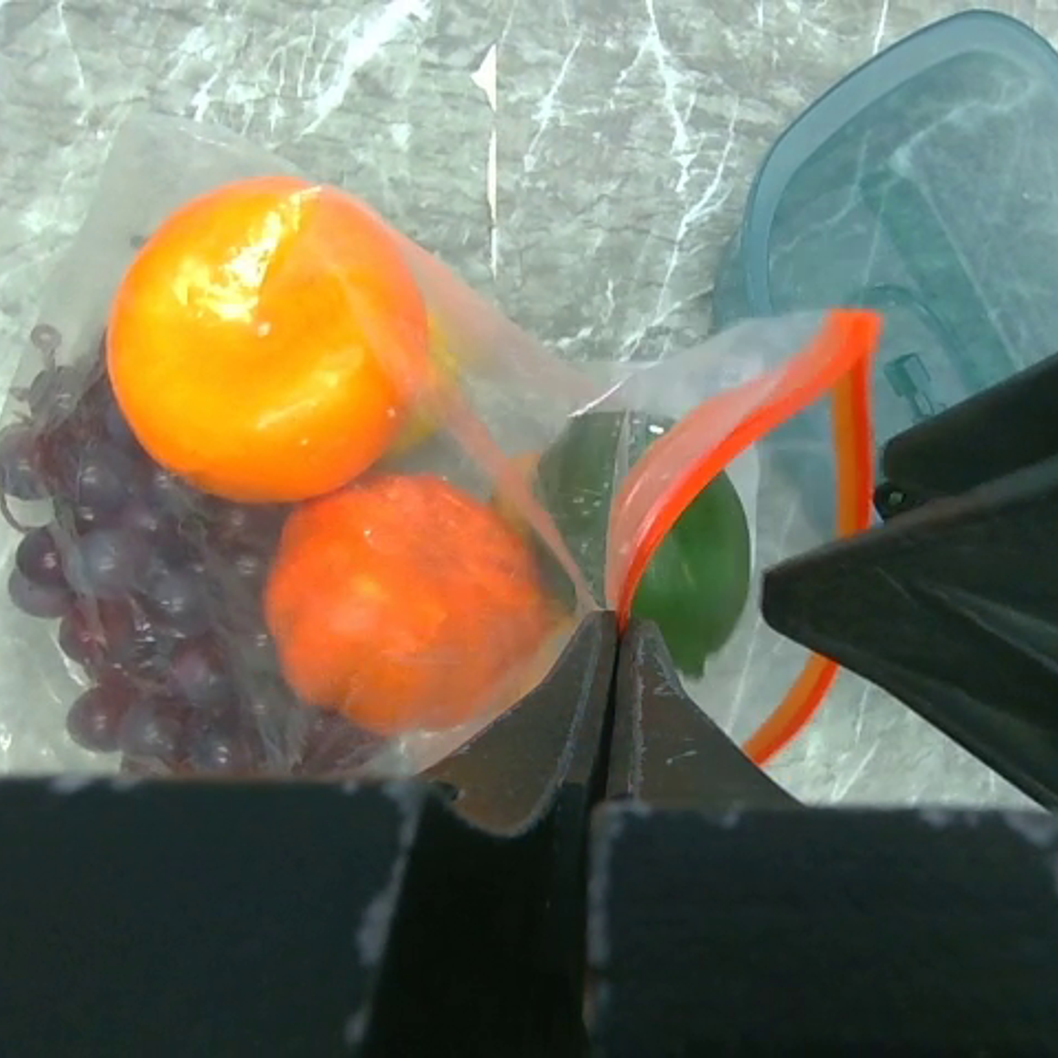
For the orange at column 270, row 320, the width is 83 mm.
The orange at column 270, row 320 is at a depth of 221 mm.
